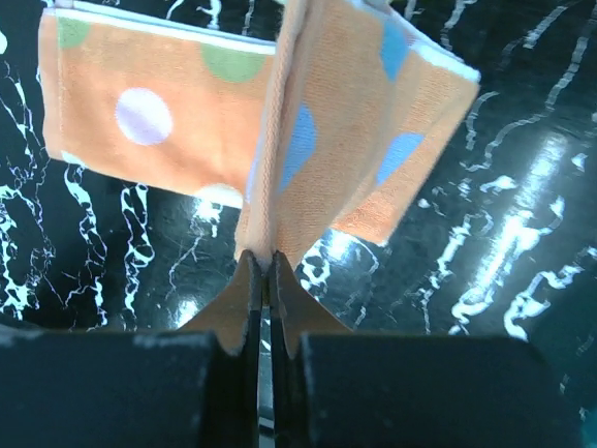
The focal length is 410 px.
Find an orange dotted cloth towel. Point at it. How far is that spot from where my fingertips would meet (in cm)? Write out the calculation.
Where the fingertips would meet: at (265, 260), depth ≈ 14.9 cm
Orange dotted cloth towel: at (336, 86), depth ≈ 16.6 cm
Forward = object depth - fingertip depth = 16.6 - 14.9 = 1.7 cm
Right of the fingertips ≈ 2.9 cm
Down from the fingertips ≈ -6.9 cm
Straight-line distance = sqrt(forward^2 + right^2 + down^2) = sqrt(1.7^2 + 2.9^2 + (-6.9)^2) = 7.7 cm
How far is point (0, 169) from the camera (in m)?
0.364
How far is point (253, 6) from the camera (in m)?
0.272
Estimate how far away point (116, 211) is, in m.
0.357
